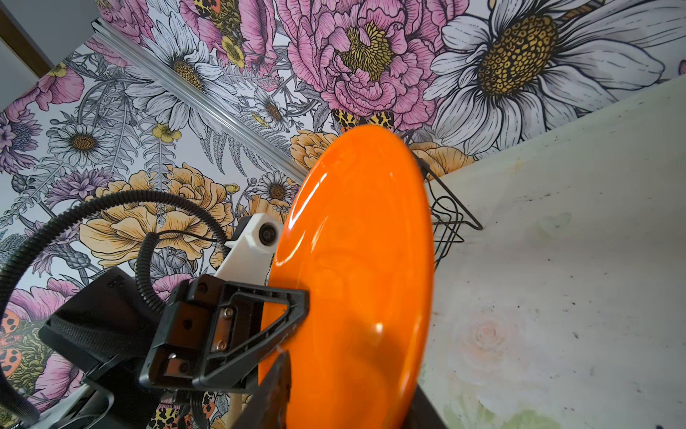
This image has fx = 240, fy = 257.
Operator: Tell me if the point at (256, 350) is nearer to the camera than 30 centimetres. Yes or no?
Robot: Yes
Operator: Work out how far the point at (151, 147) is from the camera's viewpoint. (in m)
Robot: About 0.701 metres.
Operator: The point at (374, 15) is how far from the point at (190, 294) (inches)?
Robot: Just about 17.2 inches.
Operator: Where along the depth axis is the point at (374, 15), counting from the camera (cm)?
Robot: Close to 37.3 centimetres.
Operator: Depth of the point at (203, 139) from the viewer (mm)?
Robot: Looks like 763 millimetres.
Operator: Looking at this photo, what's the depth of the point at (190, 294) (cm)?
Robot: It's about 17.1 centimetres away.
